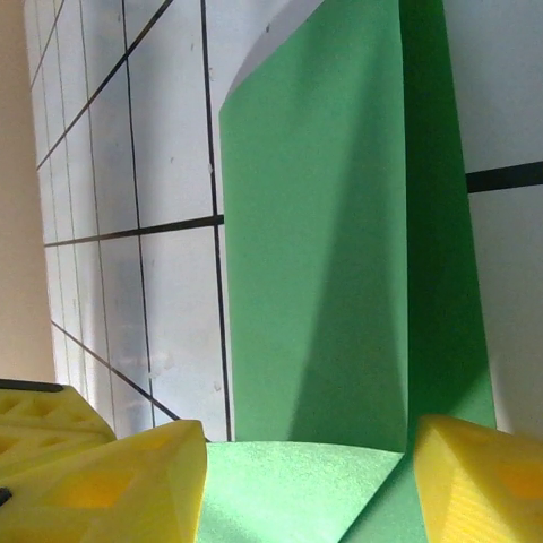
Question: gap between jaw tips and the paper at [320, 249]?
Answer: about 0.047 m

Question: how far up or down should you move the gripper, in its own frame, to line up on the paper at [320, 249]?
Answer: up 0.027 m

